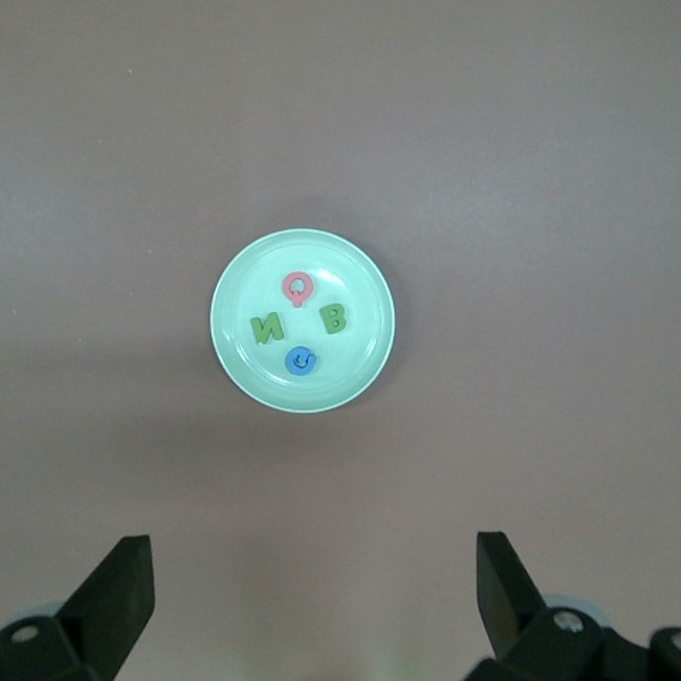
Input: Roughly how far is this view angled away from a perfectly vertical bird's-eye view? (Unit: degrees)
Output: 7
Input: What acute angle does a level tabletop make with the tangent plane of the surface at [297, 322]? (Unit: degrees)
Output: 0
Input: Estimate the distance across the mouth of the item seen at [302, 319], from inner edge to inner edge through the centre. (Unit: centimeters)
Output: 18.6
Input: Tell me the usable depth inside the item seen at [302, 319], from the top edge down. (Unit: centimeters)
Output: 2.0
